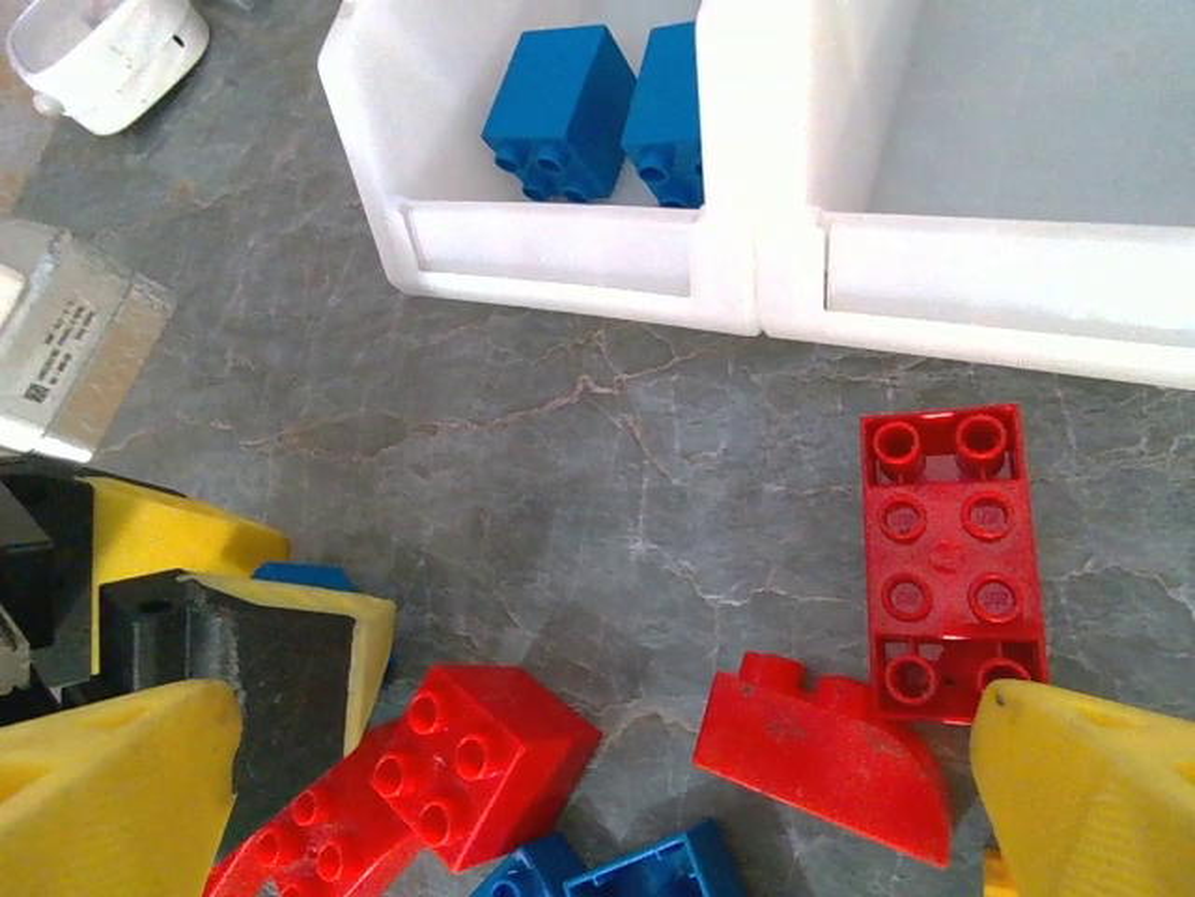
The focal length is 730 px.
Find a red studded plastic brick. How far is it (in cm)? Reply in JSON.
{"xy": [478, 770], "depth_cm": 15.5}
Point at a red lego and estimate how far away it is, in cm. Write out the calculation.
Pixel: (815, 748)
Edge pixels: (813, 813), (865, 687)
Size in pixels = √((865 - 813)² + (813 - 687)²) = 136 px
True size ≈ 2.6 cm
Distance = focal length × true size / size in pixels = 730 × 2.6 / 136 = 14.0 cm
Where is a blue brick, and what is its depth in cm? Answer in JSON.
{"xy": [691, 864], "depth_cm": 14.7}
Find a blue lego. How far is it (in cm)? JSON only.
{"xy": [557, 116], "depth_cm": 20.9}
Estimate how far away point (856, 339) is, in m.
0.157
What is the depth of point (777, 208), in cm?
14.9
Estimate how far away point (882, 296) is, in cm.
14.9
